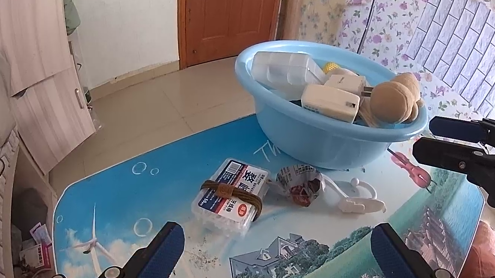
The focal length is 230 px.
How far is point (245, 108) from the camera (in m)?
1.28
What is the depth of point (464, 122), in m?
0.15
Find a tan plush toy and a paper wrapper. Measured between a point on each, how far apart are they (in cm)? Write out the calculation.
Tan plush toy: at (393, 102), depth ≈ 19.5 cm
Paper wrapper: at (299, 182), depth ≈ 21.0 cm
Difference across the image ≈ 11.7 cm
Depth difference = 21.0 − 19.5 = 1.5 cm
Total distance = √(difference across the image² + depth difference²) = √(11.7² + 1.5²) = 11.8 cm
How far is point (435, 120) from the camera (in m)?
0.18
